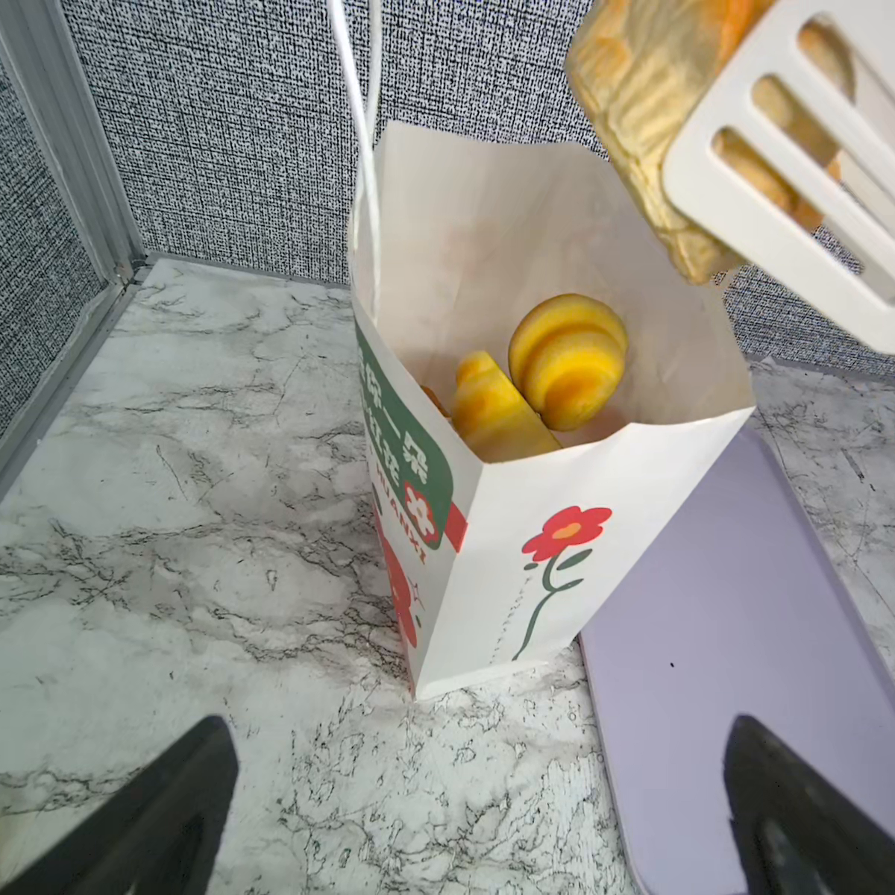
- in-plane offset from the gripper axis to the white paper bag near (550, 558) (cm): right by 3.5; down by 4.5
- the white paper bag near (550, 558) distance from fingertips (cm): 12.4
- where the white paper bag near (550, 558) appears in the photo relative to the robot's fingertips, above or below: above
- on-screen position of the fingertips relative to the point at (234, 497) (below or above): below
